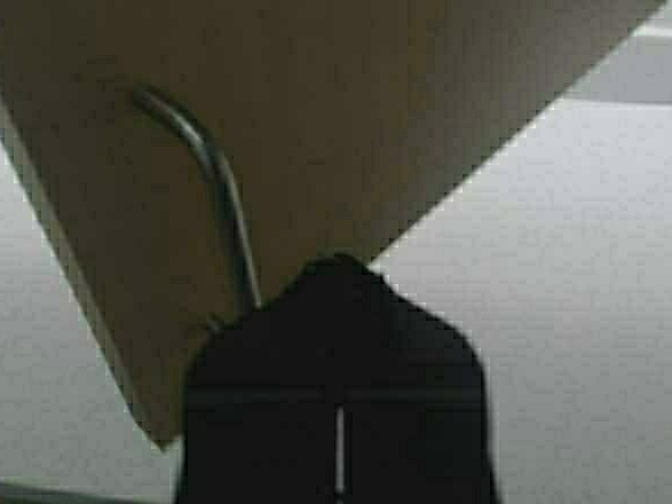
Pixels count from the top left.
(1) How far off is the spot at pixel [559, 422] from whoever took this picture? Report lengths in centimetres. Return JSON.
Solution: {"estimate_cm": 59.4}
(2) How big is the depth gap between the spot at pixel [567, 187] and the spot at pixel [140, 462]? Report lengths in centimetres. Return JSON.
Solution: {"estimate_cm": 17.6}
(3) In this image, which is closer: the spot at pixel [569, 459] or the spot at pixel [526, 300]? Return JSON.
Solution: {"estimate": "spot at pixel [569, 459]"}
